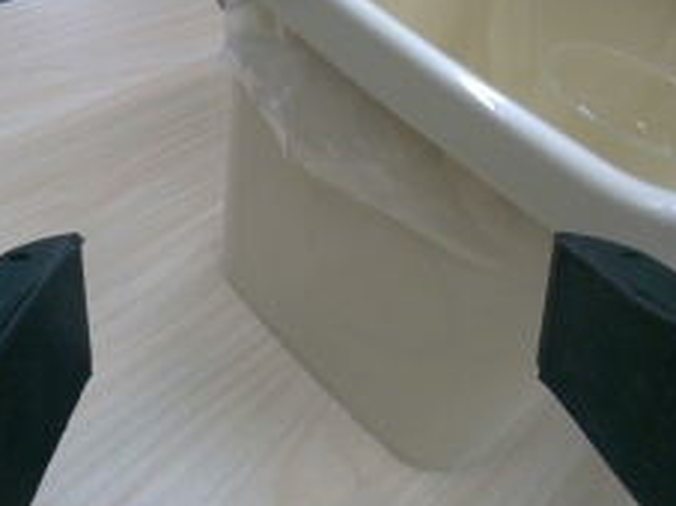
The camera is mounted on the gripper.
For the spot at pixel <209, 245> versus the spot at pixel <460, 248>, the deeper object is the spot at pixel <209, 245>.
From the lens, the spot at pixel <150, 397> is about 9.4 in away.
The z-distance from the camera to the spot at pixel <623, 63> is 10.6 in.
